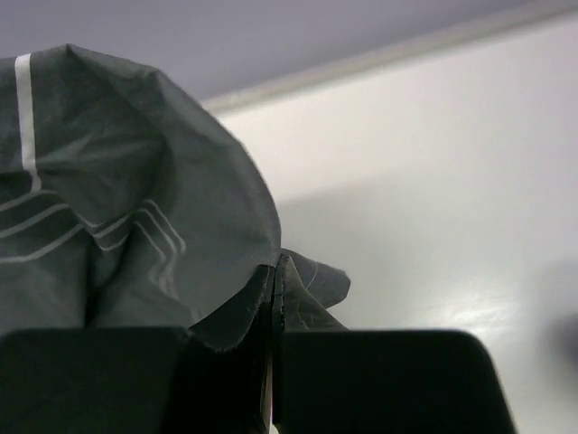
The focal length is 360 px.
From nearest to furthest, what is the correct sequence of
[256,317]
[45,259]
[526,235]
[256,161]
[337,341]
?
[337,341] < [256,317] < [45,259] < [526,235] < [256,161]

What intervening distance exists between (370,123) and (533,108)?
0.182 m

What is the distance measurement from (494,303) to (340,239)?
164mm

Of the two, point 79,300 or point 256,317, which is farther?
point 79,300

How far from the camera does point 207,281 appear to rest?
22.8cm

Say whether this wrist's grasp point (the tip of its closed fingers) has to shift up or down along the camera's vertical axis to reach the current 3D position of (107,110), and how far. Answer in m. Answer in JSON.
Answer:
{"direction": "up", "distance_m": 0.090}

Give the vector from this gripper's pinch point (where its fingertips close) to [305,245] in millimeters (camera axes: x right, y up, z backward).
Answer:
(22, -10, -261)

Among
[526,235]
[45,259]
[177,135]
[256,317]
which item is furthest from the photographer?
[526,235]

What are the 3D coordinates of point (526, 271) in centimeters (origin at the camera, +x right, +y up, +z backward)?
(22.9, -5.1, -34.4)

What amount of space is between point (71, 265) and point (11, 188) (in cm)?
6.5

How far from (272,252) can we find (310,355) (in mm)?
173

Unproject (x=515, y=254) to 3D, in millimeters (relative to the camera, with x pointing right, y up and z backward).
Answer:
(223, -35, -352)

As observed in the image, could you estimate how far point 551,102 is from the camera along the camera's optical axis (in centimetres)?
39.9

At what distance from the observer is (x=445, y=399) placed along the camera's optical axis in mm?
30

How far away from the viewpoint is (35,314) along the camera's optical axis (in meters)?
0.246

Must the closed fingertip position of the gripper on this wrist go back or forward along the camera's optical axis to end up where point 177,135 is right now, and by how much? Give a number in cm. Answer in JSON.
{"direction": "forward", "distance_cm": 7.7}

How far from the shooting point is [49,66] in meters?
0.230

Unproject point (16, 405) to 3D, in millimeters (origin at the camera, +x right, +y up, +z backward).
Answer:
(-23, -16, -30)

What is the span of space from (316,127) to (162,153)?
27.5 cm

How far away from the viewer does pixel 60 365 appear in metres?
0.032

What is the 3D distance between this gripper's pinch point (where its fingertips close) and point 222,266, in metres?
0.082

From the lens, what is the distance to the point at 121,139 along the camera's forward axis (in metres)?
0.233

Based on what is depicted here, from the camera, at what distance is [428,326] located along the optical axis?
34.7cm

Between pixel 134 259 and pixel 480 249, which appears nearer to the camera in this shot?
pixel 134 259

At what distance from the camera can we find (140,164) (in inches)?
9.30

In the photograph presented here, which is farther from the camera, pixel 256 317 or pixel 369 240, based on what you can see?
pixel 369 240

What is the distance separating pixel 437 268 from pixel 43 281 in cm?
34.4
